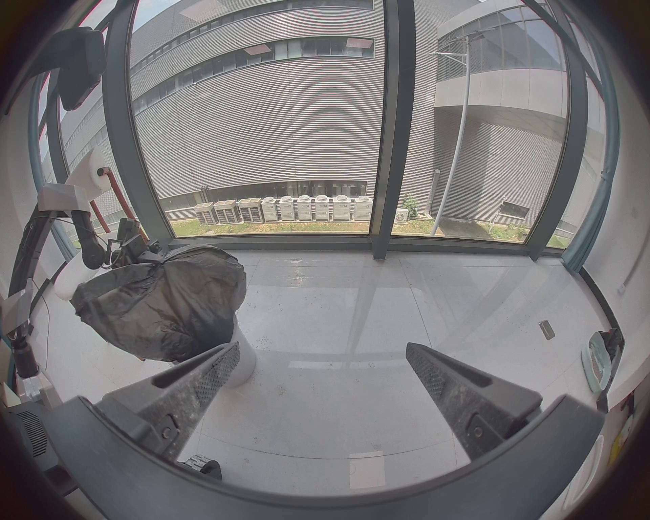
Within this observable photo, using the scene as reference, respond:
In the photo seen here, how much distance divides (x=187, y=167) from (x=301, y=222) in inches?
31.76

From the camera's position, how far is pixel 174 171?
83.1 centimetres

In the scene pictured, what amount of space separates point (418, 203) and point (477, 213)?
1.594 feet

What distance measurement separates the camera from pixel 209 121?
2.233 feet

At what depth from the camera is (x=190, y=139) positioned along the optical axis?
0.726 metres

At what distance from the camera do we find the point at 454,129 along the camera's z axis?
0.654 m

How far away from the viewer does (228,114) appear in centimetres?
67.2

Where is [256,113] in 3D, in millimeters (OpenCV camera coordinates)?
(-336, -744, 686)

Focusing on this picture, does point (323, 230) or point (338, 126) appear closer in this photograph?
point (338, 126)

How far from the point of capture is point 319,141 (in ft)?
2.573

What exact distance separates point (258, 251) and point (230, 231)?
27.1 cm

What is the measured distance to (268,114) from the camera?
0.694m

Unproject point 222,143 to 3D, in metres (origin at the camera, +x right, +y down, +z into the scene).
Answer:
(-0.557, -0.650, 0.772)

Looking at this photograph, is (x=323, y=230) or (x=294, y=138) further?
(x=323, y=230)

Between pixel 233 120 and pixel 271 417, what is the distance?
1.277m

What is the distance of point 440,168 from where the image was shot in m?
0.805

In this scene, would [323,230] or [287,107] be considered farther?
[323,230]

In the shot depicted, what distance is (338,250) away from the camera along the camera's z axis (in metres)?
1.045

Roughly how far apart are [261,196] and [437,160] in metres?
1.026

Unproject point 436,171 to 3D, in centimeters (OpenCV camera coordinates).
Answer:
(63.8, -51.0, 81.6)

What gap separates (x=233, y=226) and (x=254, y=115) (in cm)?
67.9
